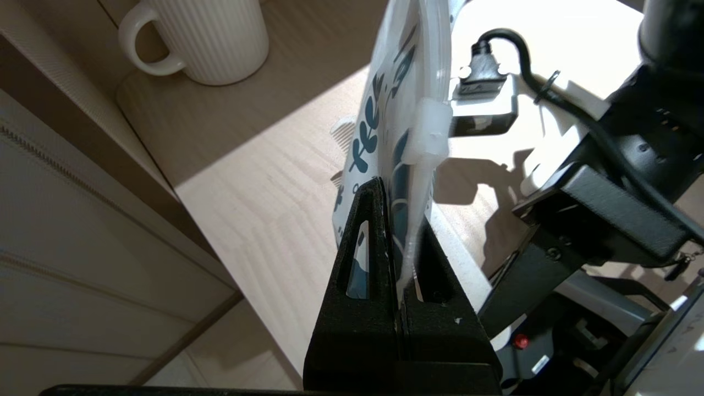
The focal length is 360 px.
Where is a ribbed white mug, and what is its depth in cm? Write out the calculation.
Location: (211, 31)
Edges: (119, 42), (268, 42)
Size in the image = 268 − 119 = 149 px
True size ≈ 12.1 cm
Depth = focal length × true size / size in the image = 360 × 12.1 / 149 = 29.2 cm
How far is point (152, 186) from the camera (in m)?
0.26
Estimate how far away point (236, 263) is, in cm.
26.2
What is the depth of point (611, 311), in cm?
68.4
